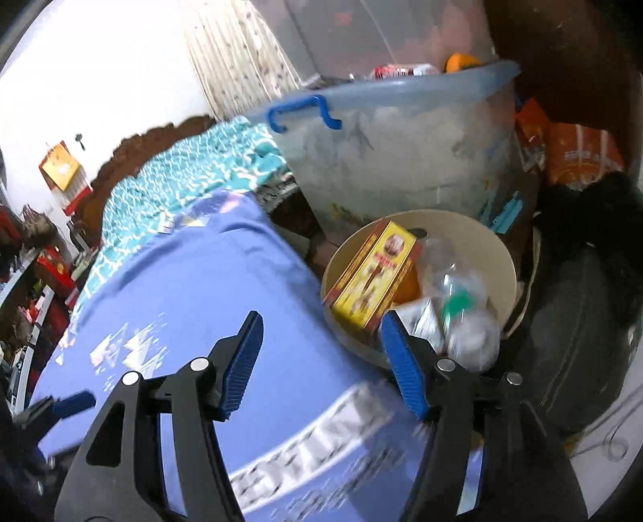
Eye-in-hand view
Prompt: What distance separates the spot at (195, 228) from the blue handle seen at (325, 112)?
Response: 38.8 centimeters.

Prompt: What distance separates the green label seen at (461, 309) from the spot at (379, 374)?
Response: 8.9 centimeters.

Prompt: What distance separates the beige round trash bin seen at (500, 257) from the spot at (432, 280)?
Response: 9.2 centimeters.

